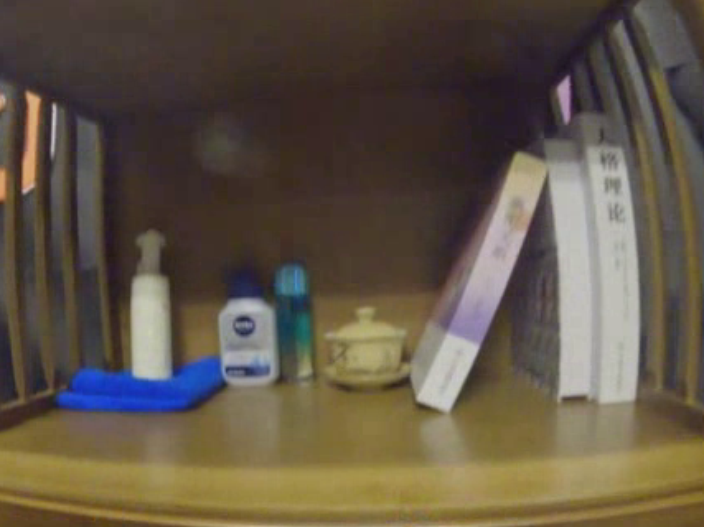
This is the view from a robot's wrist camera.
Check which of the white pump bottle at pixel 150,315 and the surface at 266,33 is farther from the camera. The white pump bottle at pixel 150,315
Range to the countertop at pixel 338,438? ~348 millimeters
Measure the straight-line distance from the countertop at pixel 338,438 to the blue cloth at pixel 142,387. ~194 millimeters
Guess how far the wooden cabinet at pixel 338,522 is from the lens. ~220 millimeters
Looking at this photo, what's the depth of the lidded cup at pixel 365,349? ~489 millimeters
